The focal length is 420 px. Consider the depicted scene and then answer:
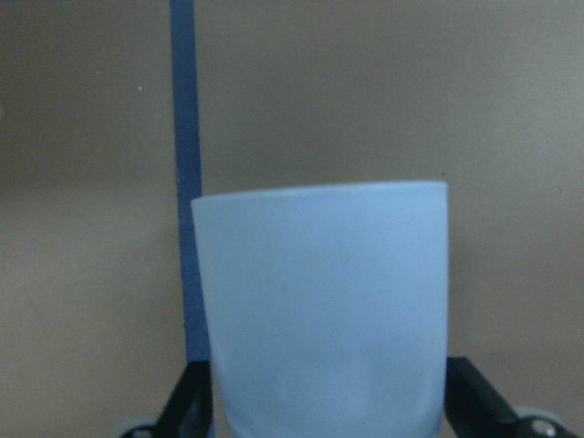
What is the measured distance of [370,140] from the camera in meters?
0.180

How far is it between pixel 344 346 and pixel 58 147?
138 millimetres

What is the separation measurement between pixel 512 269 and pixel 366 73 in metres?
0.105

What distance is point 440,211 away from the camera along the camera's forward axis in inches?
6.69

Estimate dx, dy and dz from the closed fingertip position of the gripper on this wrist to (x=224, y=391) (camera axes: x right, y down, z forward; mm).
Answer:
(-33, -5, -30)

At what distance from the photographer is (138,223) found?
0.171 m

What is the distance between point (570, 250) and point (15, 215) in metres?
0.232

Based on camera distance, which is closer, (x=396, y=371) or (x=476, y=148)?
(x=396, y=371)

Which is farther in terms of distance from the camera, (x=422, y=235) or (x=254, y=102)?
(x=254, y=102)

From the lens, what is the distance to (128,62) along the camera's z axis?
0.569ft

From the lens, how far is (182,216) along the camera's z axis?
0.564 feet

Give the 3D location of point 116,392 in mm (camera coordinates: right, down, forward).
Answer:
(-70, 68, 167)

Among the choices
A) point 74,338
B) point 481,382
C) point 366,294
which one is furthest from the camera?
point 74,338

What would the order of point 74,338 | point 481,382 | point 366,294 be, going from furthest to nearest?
point 74,338, point 481,382, point 366,294

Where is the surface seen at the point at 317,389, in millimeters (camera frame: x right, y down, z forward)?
(6, 44, 111)

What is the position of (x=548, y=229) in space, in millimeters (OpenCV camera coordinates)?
(111, 4, 184)

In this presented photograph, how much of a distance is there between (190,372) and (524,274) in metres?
0.143

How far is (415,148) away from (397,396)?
106mm

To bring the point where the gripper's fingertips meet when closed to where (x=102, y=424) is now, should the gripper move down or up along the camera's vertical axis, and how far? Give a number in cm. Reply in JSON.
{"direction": "down", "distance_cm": 2.3}

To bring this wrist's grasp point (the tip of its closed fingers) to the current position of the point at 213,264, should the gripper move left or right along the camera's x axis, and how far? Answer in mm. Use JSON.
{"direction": "left", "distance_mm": 37}

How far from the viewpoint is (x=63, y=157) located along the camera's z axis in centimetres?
17.0

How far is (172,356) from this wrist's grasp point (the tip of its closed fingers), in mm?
61

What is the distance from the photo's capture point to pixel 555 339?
0.182m

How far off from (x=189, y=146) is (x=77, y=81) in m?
0.052

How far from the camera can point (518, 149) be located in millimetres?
185

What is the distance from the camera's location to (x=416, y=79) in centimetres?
18.2
